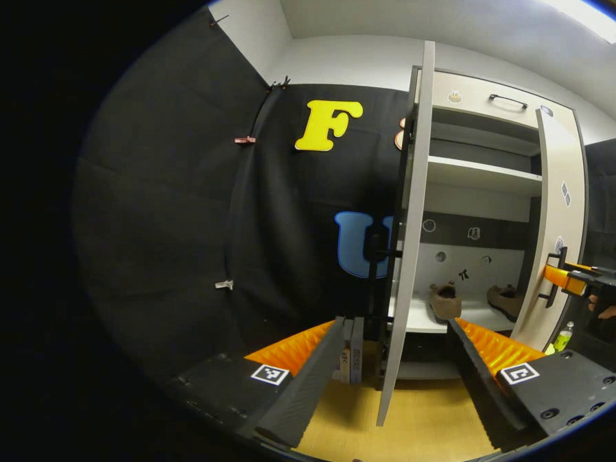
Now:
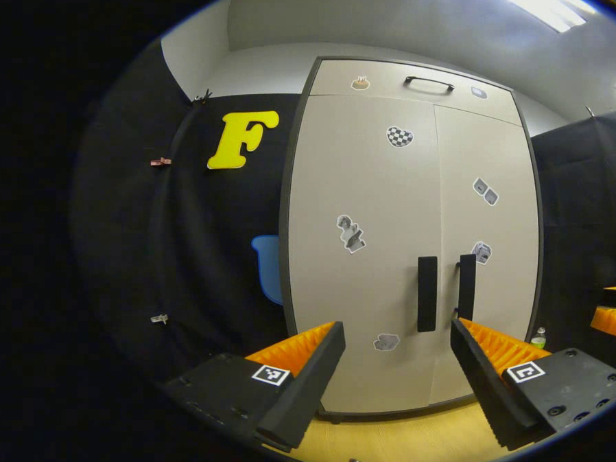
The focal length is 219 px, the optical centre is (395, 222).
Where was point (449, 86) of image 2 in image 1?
[524, 105]
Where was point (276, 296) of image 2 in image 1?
[353, 268]
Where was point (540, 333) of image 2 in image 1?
[568, 327]
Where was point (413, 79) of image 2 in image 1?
[496, 97]
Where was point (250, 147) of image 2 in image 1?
[337, 133]
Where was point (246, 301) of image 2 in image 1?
[319, 269]
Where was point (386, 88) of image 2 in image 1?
[475, 103]
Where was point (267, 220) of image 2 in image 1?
[351, 198]
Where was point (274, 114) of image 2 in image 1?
[357, 105]
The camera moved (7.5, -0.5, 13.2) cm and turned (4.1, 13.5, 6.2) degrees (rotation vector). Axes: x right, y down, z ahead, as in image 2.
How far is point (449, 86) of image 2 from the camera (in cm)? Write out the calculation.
In image 1: (524, 105)
Lens distortion: too large to triangulate
Depth ~ 41.9 cm
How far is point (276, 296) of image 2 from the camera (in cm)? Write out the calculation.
In image 1: (353, 268)
Lens distortion: too large to triangulate
Depth ~ 72.0 cm
